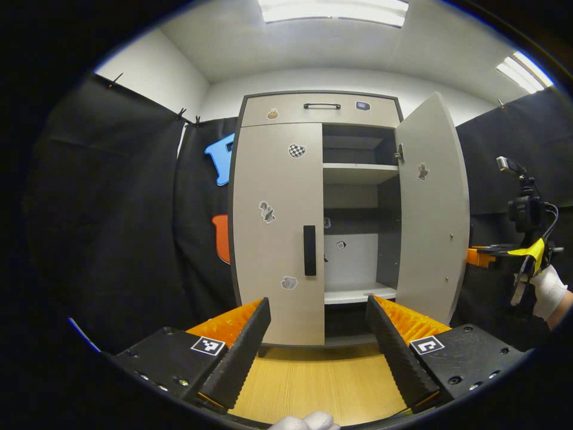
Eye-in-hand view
What depth would a depth sensor at the camera report for the shoe cabinet at (313, 114)? Tell me briefly.
=> Close to 0.499 meters.
Farther one, the shelves at (357, 173) or the spot at (448, 145)? Tell me briefly.
=> The shelves at (357, 173).
Guess how far the spot at (286, 116) is from the lens. Tell me briefly.
=> Roughly 0.507 meters from the viewpoint.
